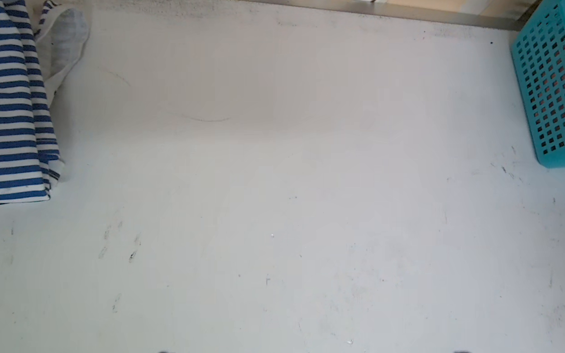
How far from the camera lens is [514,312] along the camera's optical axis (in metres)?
0.34

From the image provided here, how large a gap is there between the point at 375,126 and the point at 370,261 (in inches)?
6.20

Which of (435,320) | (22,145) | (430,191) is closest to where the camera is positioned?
(22,145)

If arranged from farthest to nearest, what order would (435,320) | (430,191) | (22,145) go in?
(430,191)
(435,320)
(22,145)

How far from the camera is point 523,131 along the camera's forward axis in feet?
1.37

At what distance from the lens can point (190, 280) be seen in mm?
299

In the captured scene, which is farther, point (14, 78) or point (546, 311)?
point (546, 311)

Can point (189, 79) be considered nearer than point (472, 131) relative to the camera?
Yes

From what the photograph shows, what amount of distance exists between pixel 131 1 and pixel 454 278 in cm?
47.4

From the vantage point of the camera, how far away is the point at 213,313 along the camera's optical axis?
0.963 feet

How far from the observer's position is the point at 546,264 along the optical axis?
36.6 cm

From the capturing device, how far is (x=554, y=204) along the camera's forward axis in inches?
15.47

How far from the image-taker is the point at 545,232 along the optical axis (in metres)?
0.38

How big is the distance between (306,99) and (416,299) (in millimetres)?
254

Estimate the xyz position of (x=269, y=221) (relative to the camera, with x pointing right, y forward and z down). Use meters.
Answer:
(-0.012, 0.324, 0.046)

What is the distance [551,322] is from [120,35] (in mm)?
605

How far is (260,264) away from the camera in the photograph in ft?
1.02

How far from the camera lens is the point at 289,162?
13.61 inches

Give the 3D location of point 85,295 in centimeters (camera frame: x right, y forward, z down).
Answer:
(-17.2, 28.4, 10.0)

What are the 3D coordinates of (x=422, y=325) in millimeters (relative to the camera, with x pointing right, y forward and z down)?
(159, 319, 158)

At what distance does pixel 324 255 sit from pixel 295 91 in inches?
7.23

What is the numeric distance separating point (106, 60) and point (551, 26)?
0.54 metres

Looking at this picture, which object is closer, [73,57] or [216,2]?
[73,57]
